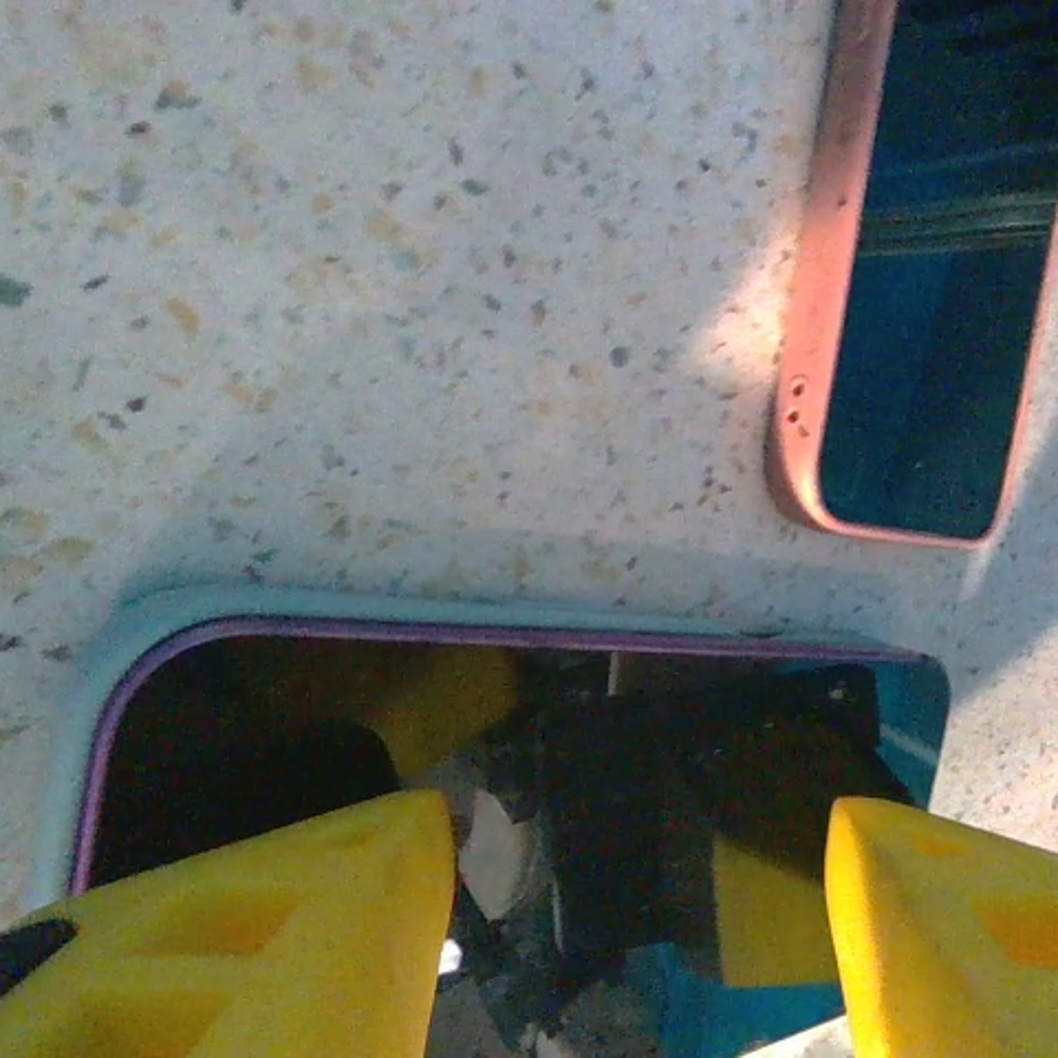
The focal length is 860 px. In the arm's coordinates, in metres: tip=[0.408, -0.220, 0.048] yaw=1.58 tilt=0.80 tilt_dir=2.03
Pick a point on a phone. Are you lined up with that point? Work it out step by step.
Phone: at (951, 100)
Going straight down, the gripper lands at: (542, 789)
Offset right in the image ≈ 0.094 m
Offset up in the image ≈ 0.100 m
Image right, in the arm's axes = (cos(yaw), sin(yaw)) = (cos(1.58), sin(1.58)) = (-0.009, 1.000)
Image up, in the arm's axes = (-sin(yaw), cos(yaw)) = (-1.000, -0.009)
Move = offset right × image right + offset up × image up = 0.094 × (-0.009, 1.000) + 0.100 × (-1.000, -0.009) = (-0.101, 0.093) m
Target = tip + move = (0.408, -0.220) + (-0.101, 0.093) = (0.307, -0.127) m
Length of the move = √((-0.101)² + 0.093²) = 0.137 m
Lined up (within 0.02 m)? 0.137 ≥ 0.02, so no
